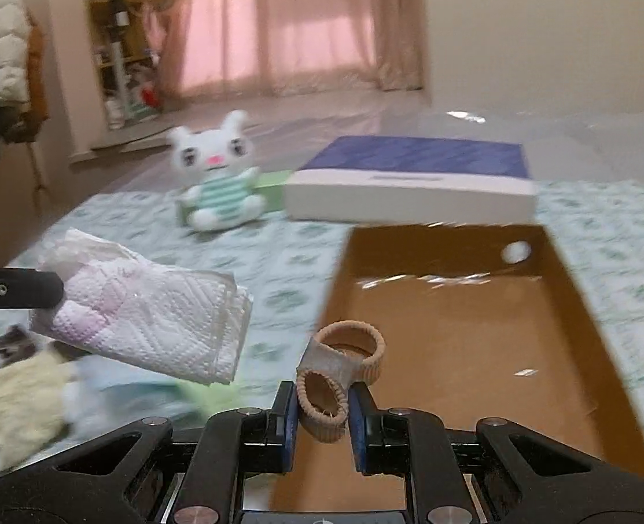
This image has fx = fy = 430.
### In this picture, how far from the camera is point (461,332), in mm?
384 millimeters.

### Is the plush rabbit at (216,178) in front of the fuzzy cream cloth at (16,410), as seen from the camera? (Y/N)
N

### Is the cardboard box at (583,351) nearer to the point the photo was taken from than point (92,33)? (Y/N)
Y

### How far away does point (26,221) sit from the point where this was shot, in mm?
1450 millimeters, roughly.

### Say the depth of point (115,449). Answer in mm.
82 millimeters from the camera.

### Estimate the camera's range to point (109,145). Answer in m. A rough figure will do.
1.56 meters.

